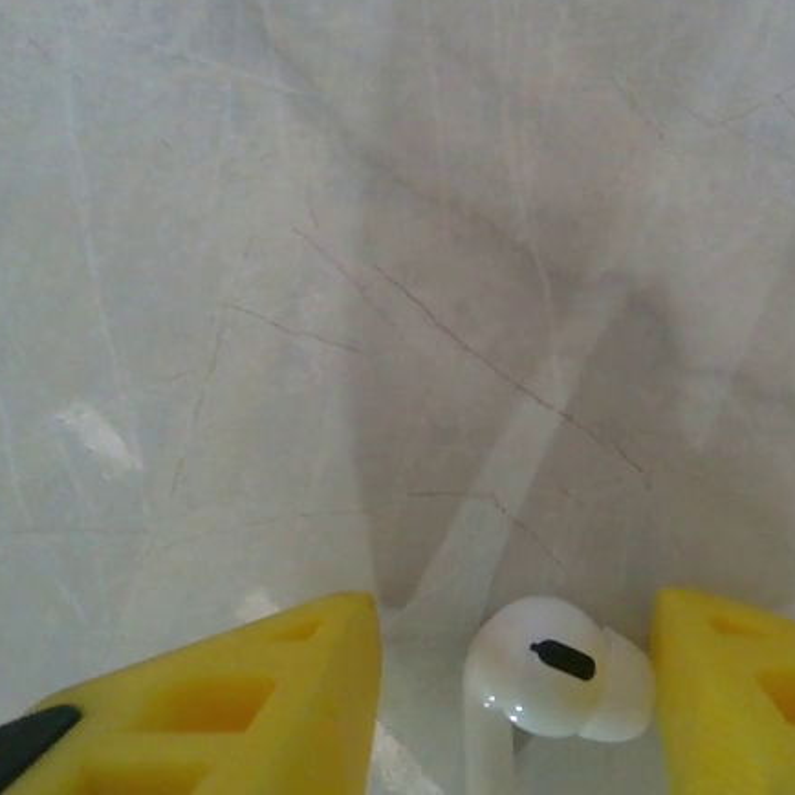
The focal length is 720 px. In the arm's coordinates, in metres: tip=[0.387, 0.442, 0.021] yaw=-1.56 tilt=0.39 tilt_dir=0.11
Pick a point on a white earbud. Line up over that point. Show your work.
White earbud: at (555, 675)
Going straight down, the gripper lands at: (512, 629)
Error right in the image ≈ 0.006 m
Error up in the image ≈ -0.003 m
Image right, in the arm's axes = (cos(yaw), sin(yaw)) = (cos(-1.56), sin(-1.56)) = (0.011, -1.000)
Image up, in the arm's axes = (-sin(yaw), cos(yaw)) = (1.000, 0.011)
Move = error right * image right + error up * image up = 0.006 * (0.011, -1.000) + (-0.003) * (1.000, 0.011) = (-0.003, -0.006) m
Target = tip + move = (0.387, 0.442) + (-0.003, -0.006) = (0.384, 0.436) m
Distance to move = sqrt((-0.003)^2 + (-0.006)^2) = 0.007 m
Lined up before the move (within 0.02 m)? 0.007 < 0.02, so yes
